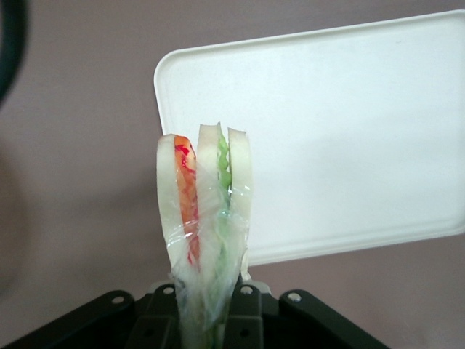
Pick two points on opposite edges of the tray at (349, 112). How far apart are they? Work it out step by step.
Real size ≈ 27.2 cm
Edge pixels: (307, 32), (338, 252)
Size in the image = √((338 - 307)² + (252 - 32)²) = 222 px
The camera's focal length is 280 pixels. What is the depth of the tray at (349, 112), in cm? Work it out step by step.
Depth = focal length · real size / size in the image = 280 · 27.2 / 222 = 34.3 cm
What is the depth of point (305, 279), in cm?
37.8
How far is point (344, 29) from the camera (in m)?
0.317
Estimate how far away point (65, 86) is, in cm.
32.1
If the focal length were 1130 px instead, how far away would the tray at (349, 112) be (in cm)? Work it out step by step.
Depth = focal length · real size / size in the image = 1130 · 27.2 / 222 = 138.5 cm
